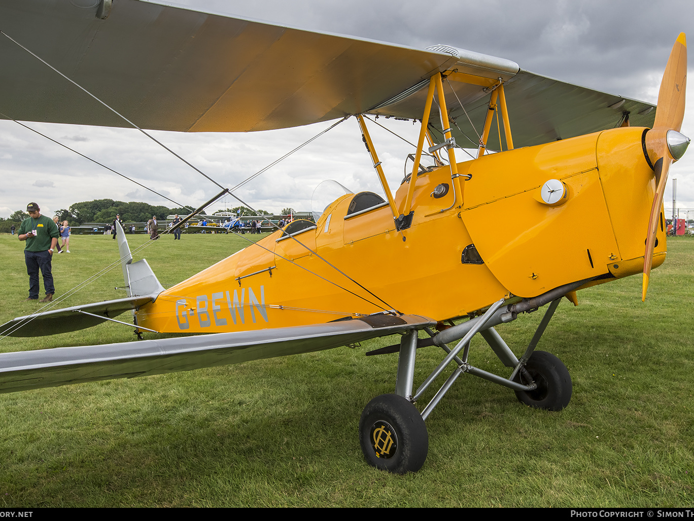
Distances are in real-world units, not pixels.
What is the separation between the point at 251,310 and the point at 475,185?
2.65 m

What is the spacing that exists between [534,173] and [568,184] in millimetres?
243

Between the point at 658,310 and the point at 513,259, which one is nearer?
the point at 513,259

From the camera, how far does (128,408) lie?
4.28 metres

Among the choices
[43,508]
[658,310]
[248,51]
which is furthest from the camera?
[658,310]

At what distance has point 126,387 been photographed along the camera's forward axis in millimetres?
4845

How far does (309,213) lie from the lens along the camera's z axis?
472 cm

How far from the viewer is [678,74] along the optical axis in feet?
9.53

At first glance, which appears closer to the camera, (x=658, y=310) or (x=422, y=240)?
(x=422, y=240)

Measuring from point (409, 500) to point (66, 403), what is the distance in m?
3.48

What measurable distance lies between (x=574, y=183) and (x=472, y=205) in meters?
0.68

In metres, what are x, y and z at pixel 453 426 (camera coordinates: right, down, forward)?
(0.87, 1.35, 3.72)

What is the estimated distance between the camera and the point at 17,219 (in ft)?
200

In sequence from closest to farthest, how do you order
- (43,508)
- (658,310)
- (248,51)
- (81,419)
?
(43,508) < (248,51) < (81,419) < (658,310)

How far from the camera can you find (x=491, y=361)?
562 cm

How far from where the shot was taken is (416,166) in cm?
362

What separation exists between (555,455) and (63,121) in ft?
16.2

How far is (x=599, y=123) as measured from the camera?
17.7 ft

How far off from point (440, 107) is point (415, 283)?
139 centimetres

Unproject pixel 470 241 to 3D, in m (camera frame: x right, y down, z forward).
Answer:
(0.90, -0.14, 3.34)

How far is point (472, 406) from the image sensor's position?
13.6 feet

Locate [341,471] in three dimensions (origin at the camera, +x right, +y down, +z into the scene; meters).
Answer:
(-0.04, 1.42, 3.08)

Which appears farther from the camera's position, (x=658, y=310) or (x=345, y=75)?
(x=658, y=310)
